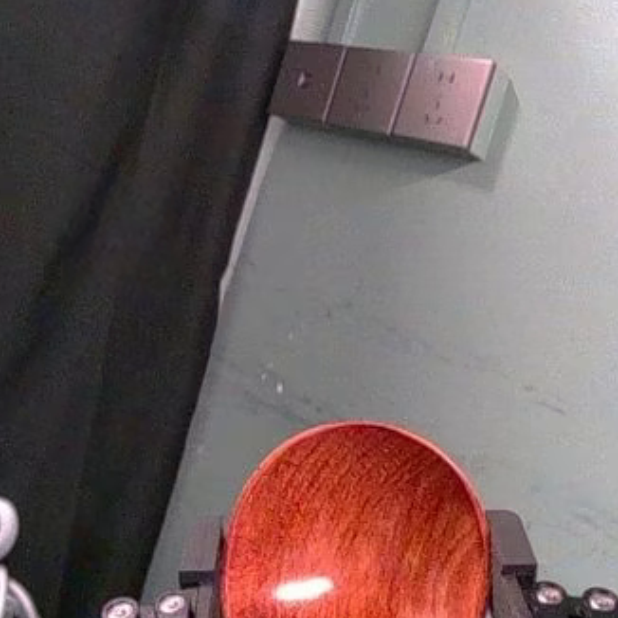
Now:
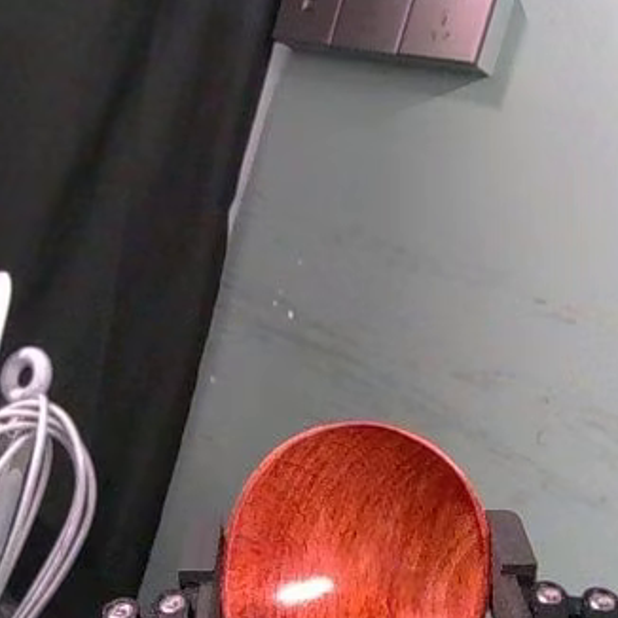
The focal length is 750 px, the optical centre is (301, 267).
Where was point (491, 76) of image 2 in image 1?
[484, 161]
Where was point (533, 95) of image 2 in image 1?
[525, 182]
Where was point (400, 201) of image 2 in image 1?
[392, 280]
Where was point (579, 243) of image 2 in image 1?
[568, 333]
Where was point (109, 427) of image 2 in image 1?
[93, 496]
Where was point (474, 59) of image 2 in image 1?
[467, 144]
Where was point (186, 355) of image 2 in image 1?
[174, 425]
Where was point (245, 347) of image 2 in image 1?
[233, 419]
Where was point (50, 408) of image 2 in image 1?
[9, 586]
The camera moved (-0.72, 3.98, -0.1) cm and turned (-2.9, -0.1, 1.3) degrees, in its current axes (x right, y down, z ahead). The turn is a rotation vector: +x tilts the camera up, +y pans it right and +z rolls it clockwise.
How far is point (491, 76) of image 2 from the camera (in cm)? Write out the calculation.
Match in image 1: (484, 161)
Lens distortion: small
Corrected for the turn = (484, 161) rotated by (2.9, 0.1, -1.3) degrees = (484, 118)
Shift in y = 118 - 76 = 42 px
Pixels from centre = 118 - 267 = -149 px
Depth = (focal length * move down - pixels from centre * move ahead) / shift = (750 * 3.98 - (-149) * (-0.1)) / 42 = (2985 - 14.9) / 42 = 2970.1 / 42 = 70.7 cm
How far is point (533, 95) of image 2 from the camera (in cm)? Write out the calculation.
Match in image 1: (525, 182)
Lens distortion: small
Corrected for the turn = (525, 182) rotated by (2.9, 0.1, -1.3) degrees = (526, 138)
Shift in y = 138 - 95 = 43 px
Pixels from centre = 138 - 267 = -129 px
Depth = (focal length * move down - pixels from centre * move ahead) / shift = (750 * 3.98 - (-129) * (-0.1)) / 43 = (2985 - 12.9) / 43 = 2972.1 / 43 = 69.1 cm
